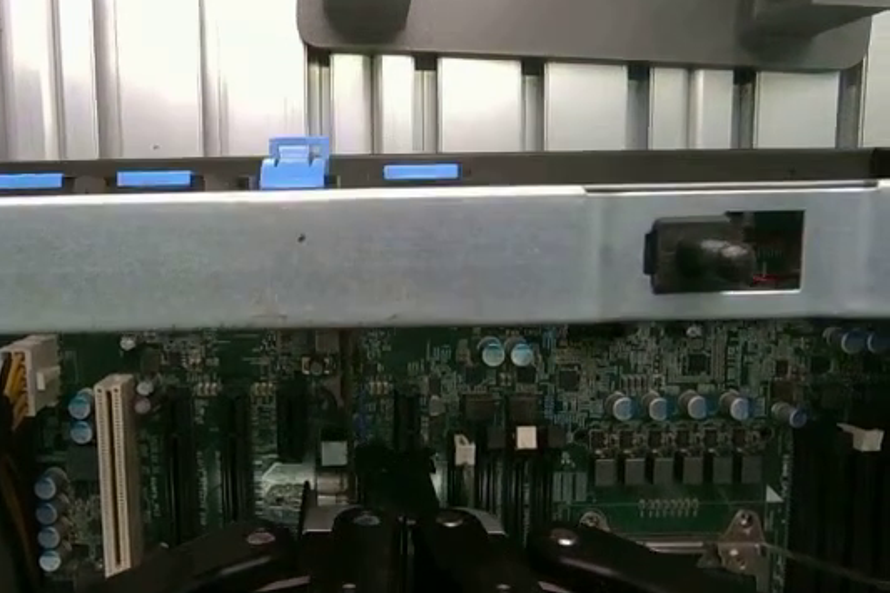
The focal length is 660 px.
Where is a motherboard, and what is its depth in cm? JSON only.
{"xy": [640, 431], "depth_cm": 23.4}
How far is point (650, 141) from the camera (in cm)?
24.2
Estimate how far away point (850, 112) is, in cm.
24.3
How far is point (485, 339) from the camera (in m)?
0.231
